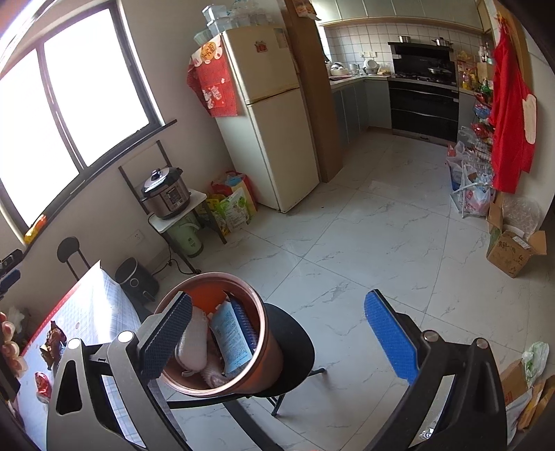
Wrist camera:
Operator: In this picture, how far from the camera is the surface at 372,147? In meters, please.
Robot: ~2.19m.
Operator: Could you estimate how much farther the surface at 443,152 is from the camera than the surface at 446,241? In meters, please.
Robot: ~0.73m.
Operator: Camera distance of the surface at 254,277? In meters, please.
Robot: ~1.31m.
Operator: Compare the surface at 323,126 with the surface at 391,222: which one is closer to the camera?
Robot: The surface at 391,222.
